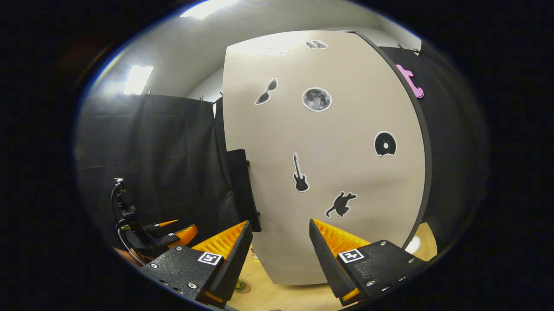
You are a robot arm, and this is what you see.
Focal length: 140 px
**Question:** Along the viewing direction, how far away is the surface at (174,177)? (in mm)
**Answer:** 1041 mm.

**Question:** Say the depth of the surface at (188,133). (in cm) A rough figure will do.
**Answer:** 111 cm.

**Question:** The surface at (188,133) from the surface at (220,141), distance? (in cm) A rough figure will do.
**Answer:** 41 cm.

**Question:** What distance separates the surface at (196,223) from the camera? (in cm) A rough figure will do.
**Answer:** 98 cm.

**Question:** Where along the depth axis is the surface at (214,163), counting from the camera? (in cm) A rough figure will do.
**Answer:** 105 cm.

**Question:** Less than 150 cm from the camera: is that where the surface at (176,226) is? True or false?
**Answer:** True.

